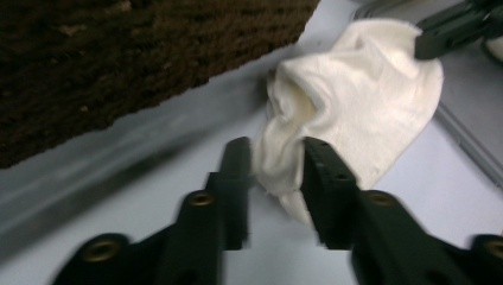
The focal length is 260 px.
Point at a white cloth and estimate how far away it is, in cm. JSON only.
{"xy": [355, 94], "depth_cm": 12.0}
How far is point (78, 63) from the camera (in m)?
0.086
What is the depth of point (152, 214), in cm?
11.3
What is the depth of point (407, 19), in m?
0.233
